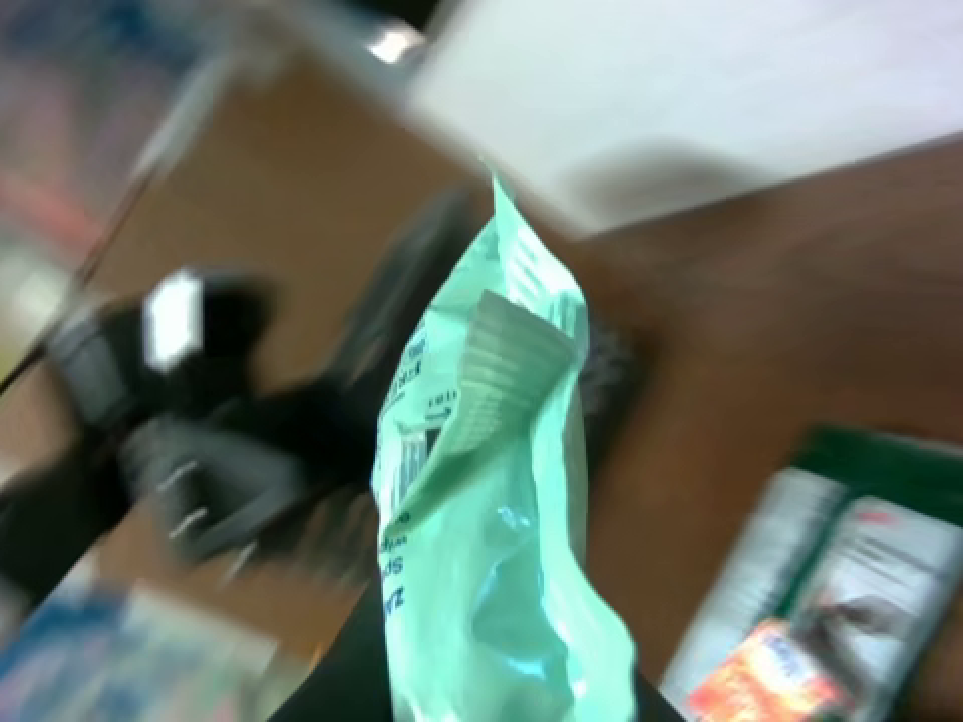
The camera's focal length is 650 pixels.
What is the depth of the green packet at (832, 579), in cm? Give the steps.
Actual span ≈ 13.1 cm
Edge pixels: (745, 531), (931, 634)
Span in pixels = √((931 − 745)² + (634 − 531)²) = 213 px
Depth = focal length × actual span / span in pixels = 650 × 13.1 / 213 = 40.0 cm
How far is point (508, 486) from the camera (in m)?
0.07
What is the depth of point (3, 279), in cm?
87.9
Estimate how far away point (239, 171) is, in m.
0.93
